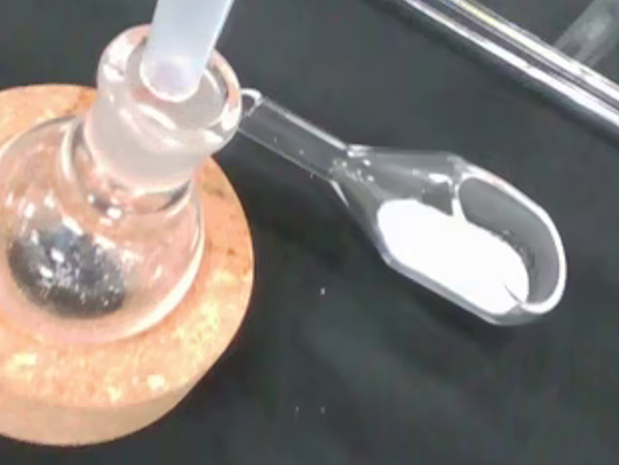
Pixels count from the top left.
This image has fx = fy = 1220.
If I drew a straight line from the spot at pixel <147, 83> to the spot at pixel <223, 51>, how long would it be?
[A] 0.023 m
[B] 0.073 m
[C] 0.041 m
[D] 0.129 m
D
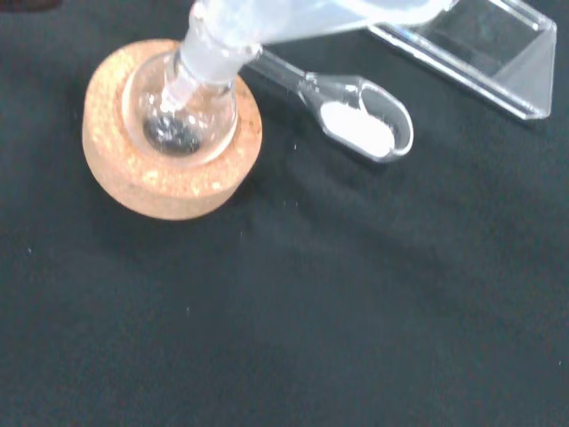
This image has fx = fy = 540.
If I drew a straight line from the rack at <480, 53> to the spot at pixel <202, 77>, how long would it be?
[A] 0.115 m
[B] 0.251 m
B
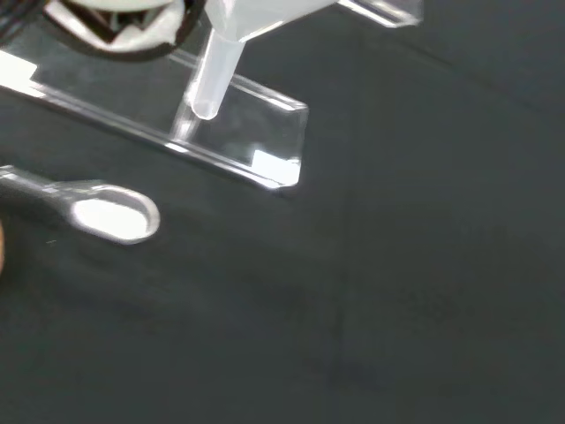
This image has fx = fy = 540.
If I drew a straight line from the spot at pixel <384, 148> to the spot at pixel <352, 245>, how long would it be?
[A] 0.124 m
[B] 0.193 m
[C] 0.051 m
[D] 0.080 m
A
